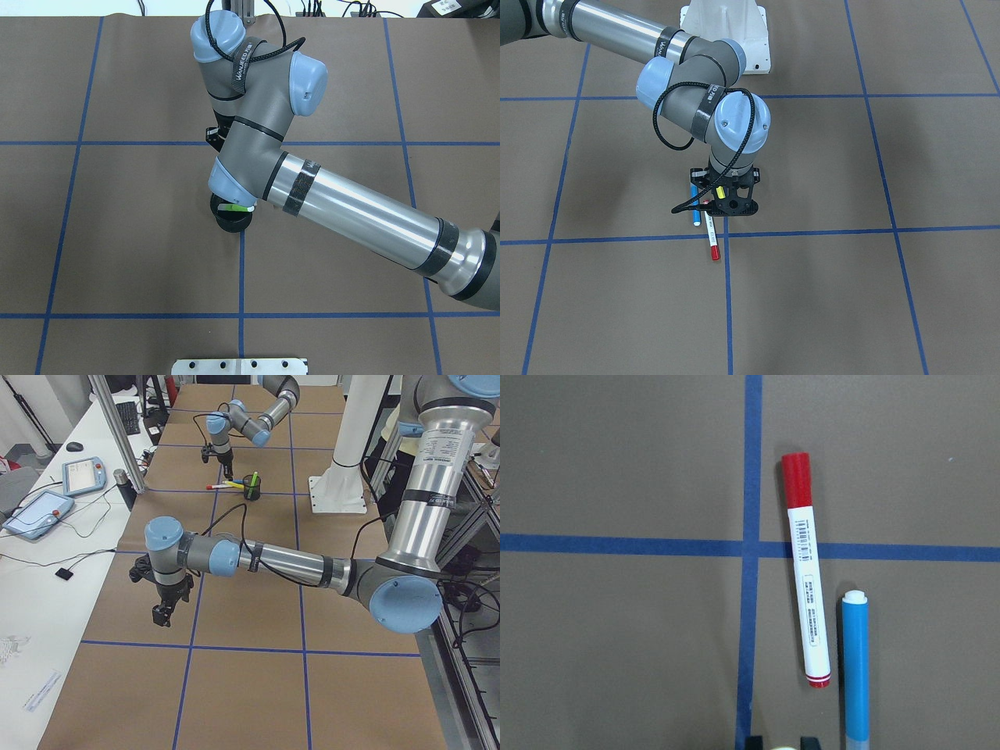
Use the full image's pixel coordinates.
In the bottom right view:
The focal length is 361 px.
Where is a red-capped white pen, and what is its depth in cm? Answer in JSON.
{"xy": [806, 571], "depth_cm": 21.2}
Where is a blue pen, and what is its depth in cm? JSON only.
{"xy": [855, 672], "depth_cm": 22.7}
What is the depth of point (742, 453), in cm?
21.2
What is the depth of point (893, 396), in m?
0.22
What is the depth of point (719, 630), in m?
0.23
